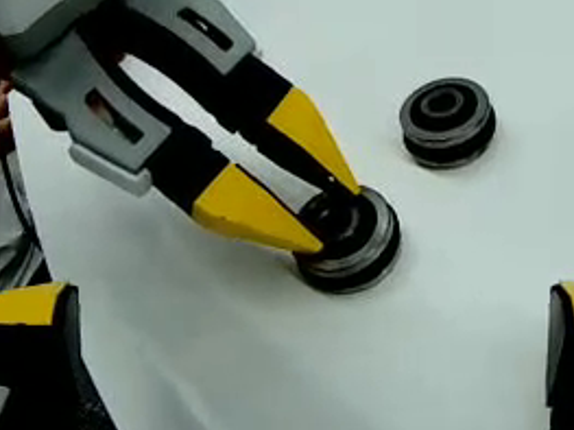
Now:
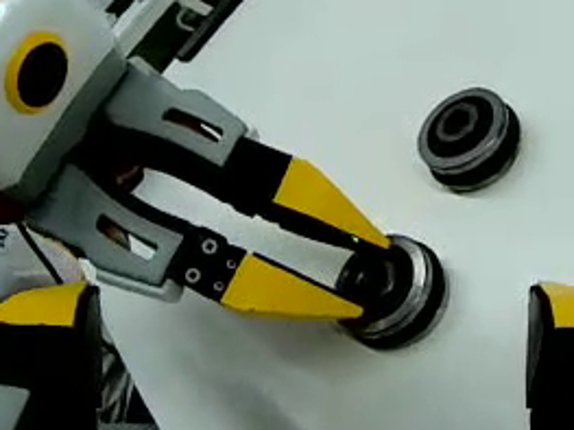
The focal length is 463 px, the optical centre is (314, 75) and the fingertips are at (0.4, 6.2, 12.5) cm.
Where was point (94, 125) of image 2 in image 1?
[108, 2]
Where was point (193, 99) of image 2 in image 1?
[209, 5]
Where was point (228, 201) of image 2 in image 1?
[213, 113]
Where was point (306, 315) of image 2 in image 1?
[269, 236]
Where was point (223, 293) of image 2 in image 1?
[199, 195]
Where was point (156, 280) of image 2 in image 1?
[133, 167]
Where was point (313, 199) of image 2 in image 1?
[303, 130]
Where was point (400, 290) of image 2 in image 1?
[359, 238]
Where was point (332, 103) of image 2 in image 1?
[318, 56]
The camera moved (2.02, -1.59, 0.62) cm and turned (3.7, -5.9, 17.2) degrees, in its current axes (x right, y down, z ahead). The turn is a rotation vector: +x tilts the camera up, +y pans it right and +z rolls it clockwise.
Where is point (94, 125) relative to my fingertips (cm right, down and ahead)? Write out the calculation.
Same point in image 1: (108, 2)
Lens distortion: significant, but it mostly cancels in the depth
With the camera's turn undone = (108, 2) rotated by (-3.7, 5.9, -17.2) degrees = (156, 89)
Shift in x = 156 - 94 = 62 px
Pixels from centre = 156 - 314 = -158 px
Depth = (focal length * move right - pixels from centre * move ahead) / shift = (463 * 2.02 - (-158) * 0.62) / 62 = (935.26 - (-97.96)) / 62 = 1033.22 / 62 = 16.7 cm
Right of the camera: about -8.7 cm
Down from the camera: about 2.0 cm
From the fingertips = (right, down, depth) - fingertips = (-8.7, 2.0, 16.7) - (0.4, 6.2, 12.5) = (-9.1, -4.2, 4.2) cm
Is that point where the fingertips would close? no
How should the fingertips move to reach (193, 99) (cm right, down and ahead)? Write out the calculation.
Same point in image 1: (209, 5)
Lens distortion: small
With the camera's turn undone = (209, 5) rotated by (-3.7, 5.9, -17.2) degrees = (247, 62)
Shift in x = 247 - 193 = 54 px
Pixels from centre = 247 - 314 = -67 px
Depth = (focal length * move right - pixels from centre * move ahead) / shift = (463 * 2.02 - (-67) * 0.62) / 54 = (935.26 - (-41.54)) / 54 = 976.8 / 54 = 18.1 cm
Right of the camera = (x - centre x) * depth / focal length = (193 - 314) * 18.1 / 463 = -4.7 cm
Down from the camera = (y - centre y) * depth / focal length = (99 - 75) * 18.1 / 463 = 0.9 cm
From the fingertips = (right, down, depth) - fingertips = (-4.7, 0.9, 18.1) - (0.4, 6.2, 12.5) = (-5.1, -5.3, 5.6) cm
Is that point where the fingertips would close? no
